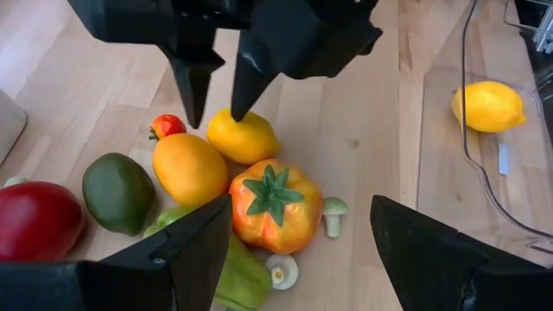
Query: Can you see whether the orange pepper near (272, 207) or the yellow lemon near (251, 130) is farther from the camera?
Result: Farther: the yellow lemon
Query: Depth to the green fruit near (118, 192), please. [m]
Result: Estimated at 0.227 metres.
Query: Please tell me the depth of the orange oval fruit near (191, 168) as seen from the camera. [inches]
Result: Approximately 9.1 inches.
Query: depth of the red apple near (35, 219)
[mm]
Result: Roughly 207 millimetres from the viewpoint.
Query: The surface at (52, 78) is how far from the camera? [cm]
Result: The camera is 31.7 centimetres from the surface at (52, 78).
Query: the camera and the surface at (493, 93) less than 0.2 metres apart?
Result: no
